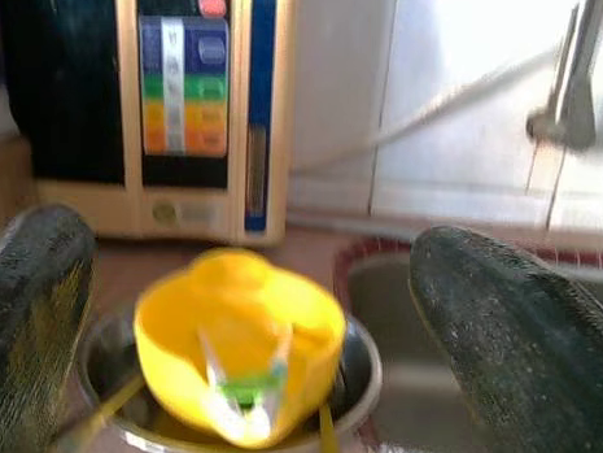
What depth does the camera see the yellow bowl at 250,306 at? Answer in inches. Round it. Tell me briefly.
The yellow bowl at 250,306 appears at a camera distance of 13 in.
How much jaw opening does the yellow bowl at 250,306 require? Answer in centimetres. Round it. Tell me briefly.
The width of the yellow bowl at 250,306 is 11 cm.
